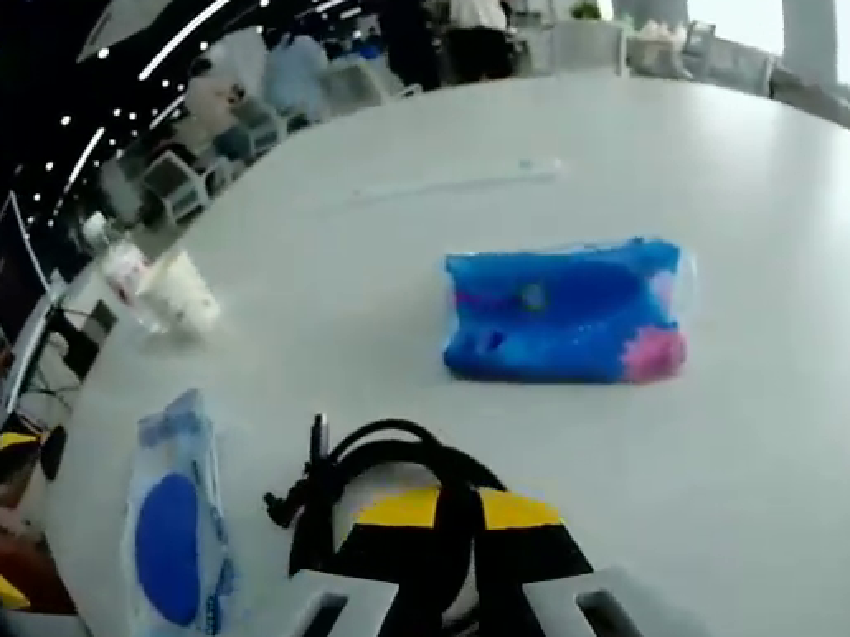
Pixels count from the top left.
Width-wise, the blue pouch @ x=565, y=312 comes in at 6.8 cm.
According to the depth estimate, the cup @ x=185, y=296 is 25.6 cm from the camera.
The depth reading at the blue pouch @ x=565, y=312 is 18.4 cm.
